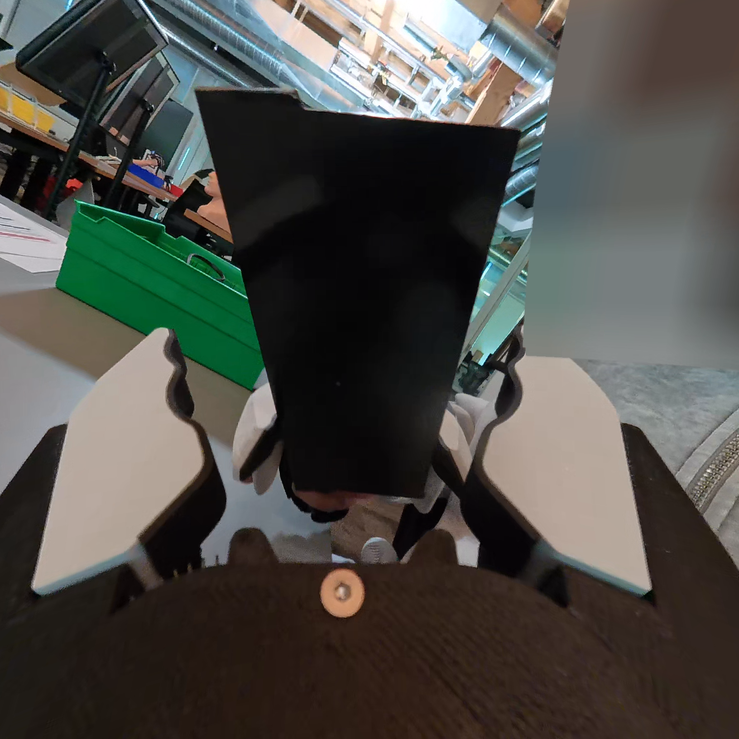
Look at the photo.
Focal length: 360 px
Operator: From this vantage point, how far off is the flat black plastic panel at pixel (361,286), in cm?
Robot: About 11.1 centimeters.
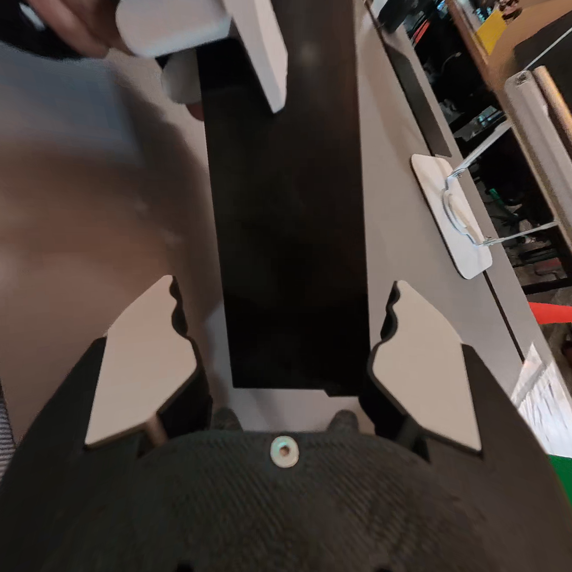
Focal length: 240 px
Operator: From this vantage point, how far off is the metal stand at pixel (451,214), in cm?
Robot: About 40.8 centimeters.
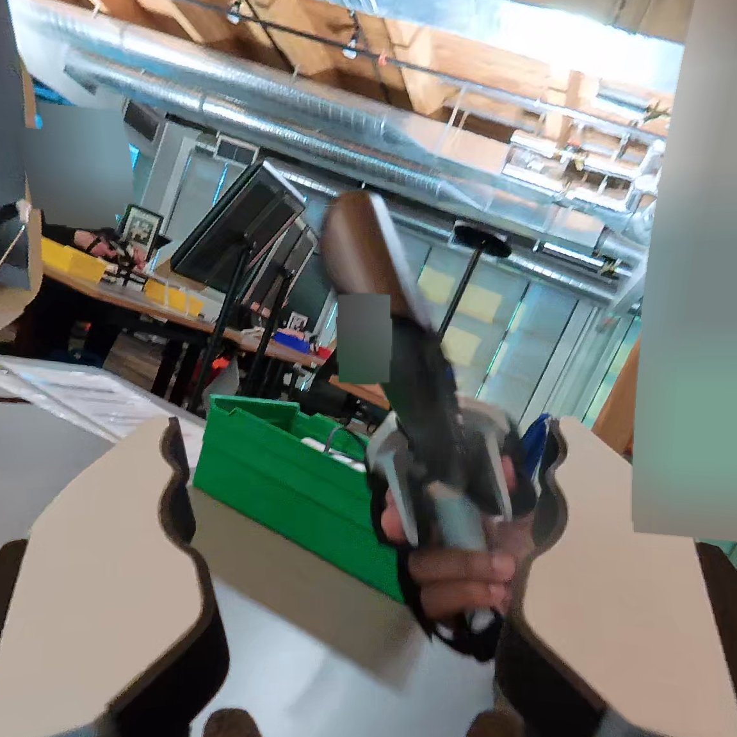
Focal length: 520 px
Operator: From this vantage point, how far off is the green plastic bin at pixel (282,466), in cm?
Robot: About 51.3 centimeters.
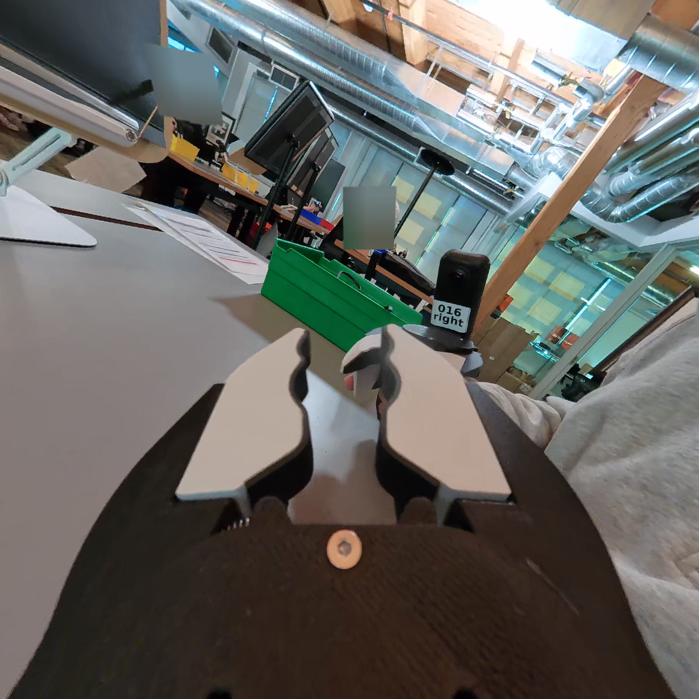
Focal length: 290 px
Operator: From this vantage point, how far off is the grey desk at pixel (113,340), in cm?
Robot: About 25.1 centimeters.
